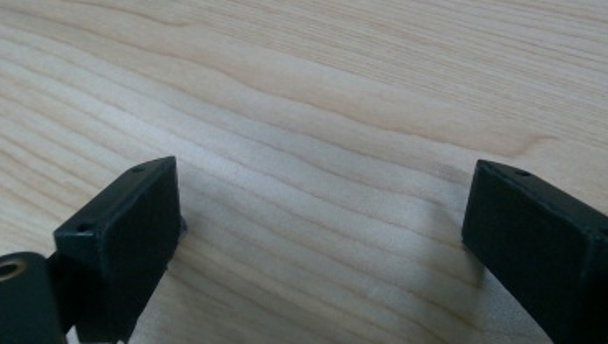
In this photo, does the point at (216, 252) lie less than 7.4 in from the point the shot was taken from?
yes

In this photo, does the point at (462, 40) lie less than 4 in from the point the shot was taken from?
no

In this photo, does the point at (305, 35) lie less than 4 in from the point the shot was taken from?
no

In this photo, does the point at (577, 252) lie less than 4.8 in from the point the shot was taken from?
yes

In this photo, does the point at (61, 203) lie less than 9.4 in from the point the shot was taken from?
yes

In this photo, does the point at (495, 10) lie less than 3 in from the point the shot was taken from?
no

